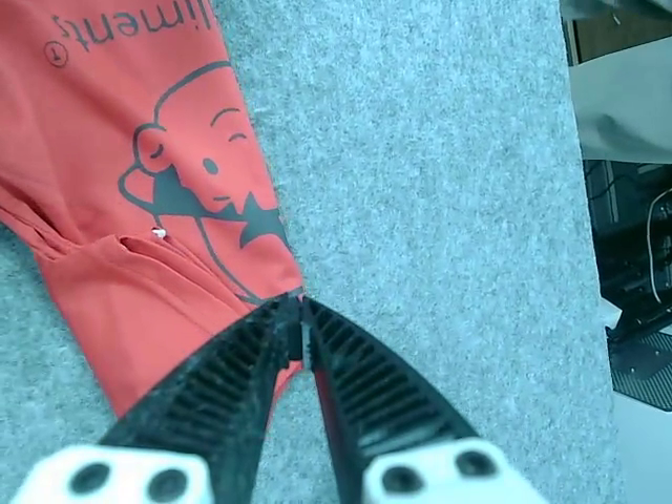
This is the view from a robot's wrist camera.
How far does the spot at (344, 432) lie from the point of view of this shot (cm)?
Approx. 8.9 cm.
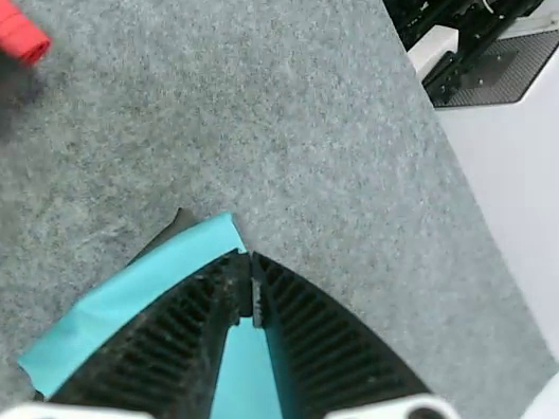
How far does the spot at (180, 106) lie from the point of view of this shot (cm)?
Approx. 30.5 cm.
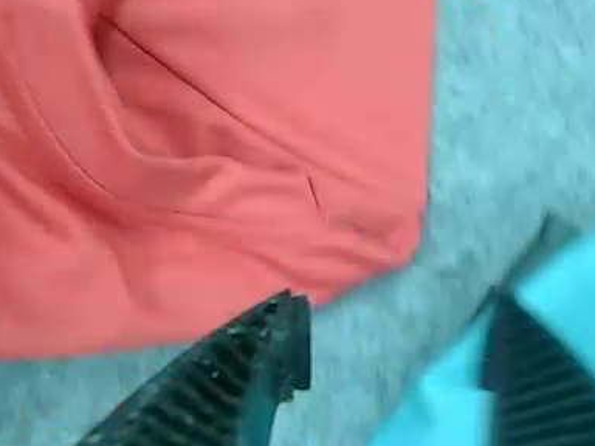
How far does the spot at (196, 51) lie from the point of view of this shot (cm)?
Approx. 23.8 cm.
